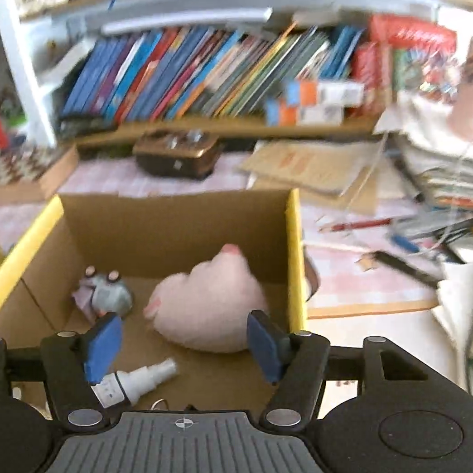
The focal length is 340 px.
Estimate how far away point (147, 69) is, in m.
0.602
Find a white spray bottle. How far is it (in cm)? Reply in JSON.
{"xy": [138, 379], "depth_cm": 25.5}
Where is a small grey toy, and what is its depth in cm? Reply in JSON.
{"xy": [107, 293], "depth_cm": 32.1}
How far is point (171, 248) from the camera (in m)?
0.340
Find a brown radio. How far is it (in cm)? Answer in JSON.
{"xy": [178, 155], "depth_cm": 51.3}
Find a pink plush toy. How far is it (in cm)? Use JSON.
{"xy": [207, 309], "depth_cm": 25.8}
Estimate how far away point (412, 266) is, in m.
0.322
